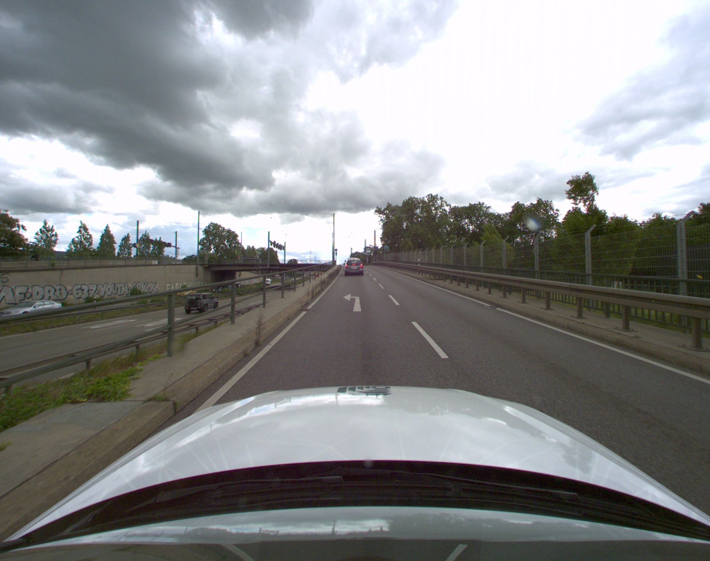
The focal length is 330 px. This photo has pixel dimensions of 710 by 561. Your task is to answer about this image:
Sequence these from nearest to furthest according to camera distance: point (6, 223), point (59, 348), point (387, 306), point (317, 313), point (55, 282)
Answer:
point (317, 313) → point (387, 306) → point (59, 348) → point (55, 282) → point (6, 223)

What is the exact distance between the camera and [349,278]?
25.9 meters

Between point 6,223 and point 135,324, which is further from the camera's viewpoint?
point 6,223

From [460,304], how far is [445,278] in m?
8.75

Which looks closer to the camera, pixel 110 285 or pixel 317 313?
pixel 317 313

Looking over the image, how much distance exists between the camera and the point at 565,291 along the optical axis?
809 centimetres

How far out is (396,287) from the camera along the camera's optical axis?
17763 millimetres

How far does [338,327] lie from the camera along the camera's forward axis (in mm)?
7763

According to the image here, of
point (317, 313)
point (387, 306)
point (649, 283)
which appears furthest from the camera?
point (387, 306)

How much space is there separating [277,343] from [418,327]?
3.25 meters

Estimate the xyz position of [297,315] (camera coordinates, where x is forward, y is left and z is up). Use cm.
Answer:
(955, 166, -99)

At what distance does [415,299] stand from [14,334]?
2227cm

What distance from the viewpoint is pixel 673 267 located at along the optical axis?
6.28 metres

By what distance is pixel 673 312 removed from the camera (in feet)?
17.4

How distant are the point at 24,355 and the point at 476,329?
54.3ft

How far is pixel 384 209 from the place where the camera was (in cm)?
6721

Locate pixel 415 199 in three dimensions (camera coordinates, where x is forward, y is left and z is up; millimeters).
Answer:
(65300, -12455, 16422)

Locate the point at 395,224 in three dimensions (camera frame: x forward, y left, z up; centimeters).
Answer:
(5837, -745, 1006)

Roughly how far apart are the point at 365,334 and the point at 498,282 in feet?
23.2

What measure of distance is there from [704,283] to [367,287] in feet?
45.1

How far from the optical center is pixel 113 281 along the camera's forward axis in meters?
47.1

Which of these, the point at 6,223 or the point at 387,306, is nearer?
the point at 387,306

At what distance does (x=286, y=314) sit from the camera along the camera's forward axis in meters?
8.99
